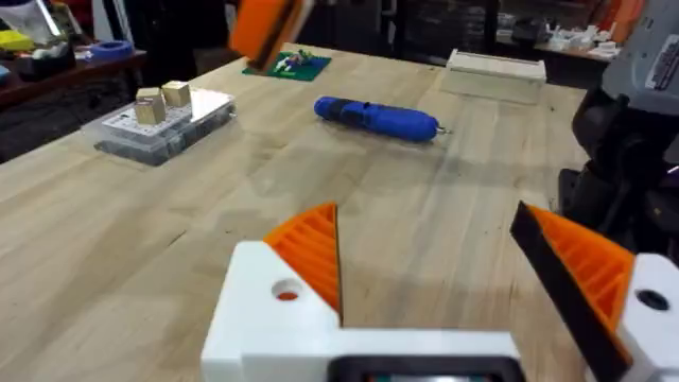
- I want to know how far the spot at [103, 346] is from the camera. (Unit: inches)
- 12.0in
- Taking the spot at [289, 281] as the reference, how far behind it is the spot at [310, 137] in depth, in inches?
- 19.5in
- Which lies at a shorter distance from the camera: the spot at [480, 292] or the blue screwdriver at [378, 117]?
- the spot at [480, 292]
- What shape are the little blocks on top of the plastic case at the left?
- They are small cubes.
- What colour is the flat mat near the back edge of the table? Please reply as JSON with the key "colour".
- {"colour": "green"}
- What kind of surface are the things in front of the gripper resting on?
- A light wooden tabletop
